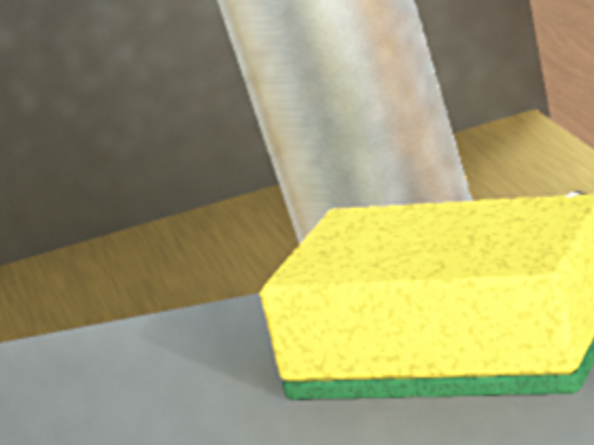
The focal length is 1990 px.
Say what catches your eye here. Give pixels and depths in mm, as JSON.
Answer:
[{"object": "sponge", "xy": [446, 299], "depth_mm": 557}]

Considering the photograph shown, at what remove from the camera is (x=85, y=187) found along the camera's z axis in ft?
4.91

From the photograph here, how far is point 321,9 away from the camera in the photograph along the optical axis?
0.75 metres

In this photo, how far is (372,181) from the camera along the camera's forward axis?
780 millimetres

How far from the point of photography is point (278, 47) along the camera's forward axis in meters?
0.76

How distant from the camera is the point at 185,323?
0.66 metres
